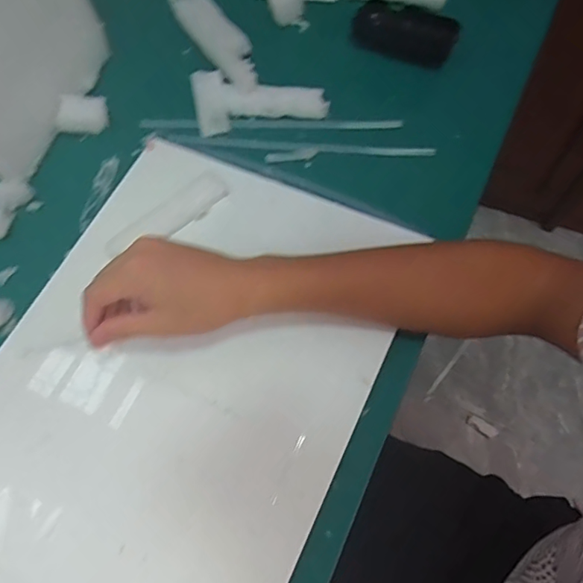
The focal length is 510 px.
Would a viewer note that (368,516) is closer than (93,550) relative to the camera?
No

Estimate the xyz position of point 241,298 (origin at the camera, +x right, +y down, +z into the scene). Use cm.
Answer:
(-3.6, 0.5, 37.1)

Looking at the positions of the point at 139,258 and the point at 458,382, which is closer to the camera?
the point at 139,258

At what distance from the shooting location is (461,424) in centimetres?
110.6

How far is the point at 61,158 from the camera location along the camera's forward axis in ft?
1.72

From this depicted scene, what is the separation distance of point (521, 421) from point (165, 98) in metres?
0.99

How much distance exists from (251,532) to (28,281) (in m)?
0.30

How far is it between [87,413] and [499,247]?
34.2 centimetres

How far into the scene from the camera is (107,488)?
382 millimetres

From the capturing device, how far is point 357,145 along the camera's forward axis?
51.2cm

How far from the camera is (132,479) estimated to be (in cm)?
38.2

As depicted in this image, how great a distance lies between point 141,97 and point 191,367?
312 millimetres

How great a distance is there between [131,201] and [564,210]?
1.14 metres

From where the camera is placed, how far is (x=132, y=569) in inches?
14.31

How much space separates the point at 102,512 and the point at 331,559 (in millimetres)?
170

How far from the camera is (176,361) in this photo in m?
0.41

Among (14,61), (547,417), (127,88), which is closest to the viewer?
(14,61)

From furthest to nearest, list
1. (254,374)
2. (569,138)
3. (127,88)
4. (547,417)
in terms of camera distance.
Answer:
(569,138), (547,417), (127,88), (254,374)

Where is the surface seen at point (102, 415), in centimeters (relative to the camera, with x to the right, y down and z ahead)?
(-14.8, 9.7, 40.1)

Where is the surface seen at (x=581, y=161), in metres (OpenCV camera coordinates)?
(0.700, -0.315, 1.224)

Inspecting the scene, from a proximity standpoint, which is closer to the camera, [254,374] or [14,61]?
[254,374]

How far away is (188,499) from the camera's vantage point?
0.38m

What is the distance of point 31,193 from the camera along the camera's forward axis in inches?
20.04
